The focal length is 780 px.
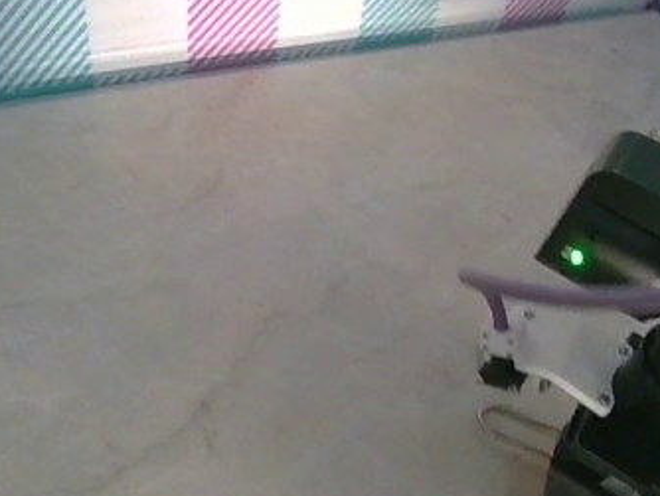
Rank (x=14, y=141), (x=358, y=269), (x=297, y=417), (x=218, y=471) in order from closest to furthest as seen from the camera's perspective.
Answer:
(x=218, y=471), (x=297, y=417), (x=358, y=269), (x=14, y=141)

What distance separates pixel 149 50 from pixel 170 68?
1.14 inches

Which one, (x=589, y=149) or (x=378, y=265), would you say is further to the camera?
(x=589, y=149)

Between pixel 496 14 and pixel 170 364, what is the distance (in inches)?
21.99

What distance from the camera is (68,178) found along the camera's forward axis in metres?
0.599

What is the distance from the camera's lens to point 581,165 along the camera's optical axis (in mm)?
706

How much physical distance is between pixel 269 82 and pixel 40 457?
40.4cm

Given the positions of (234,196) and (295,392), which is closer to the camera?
(295,392)

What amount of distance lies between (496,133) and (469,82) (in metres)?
0.075

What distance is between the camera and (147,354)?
50.1 centimetres

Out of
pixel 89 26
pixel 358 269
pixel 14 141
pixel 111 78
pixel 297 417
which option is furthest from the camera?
pixel 111 78

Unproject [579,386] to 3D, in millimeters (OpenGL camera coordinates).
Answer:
(127, -71, -392)

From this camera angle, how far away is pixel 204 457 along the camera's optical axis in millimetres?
457

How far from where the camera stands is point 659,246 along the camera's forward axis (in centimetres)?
32.8

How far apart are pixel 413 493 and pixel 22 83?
18.61 inches

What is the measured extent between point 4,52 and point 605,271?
1.705ft

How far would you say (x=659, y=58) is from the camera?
850 mm

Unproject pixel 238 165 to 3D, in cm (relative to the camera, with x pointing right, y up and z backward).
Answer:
(-7.4, 6.6, -63.7)

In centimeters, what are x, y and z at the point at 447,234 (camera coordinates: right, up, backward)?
(9.3, 1.0, -61.9)

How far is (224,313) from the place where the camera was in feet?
1.750

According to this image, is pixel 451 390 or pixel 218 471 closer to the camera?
pixel 218 471

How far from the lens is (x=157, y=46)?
70.2 centimetres

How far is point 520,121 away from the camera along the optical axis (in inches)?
28.92
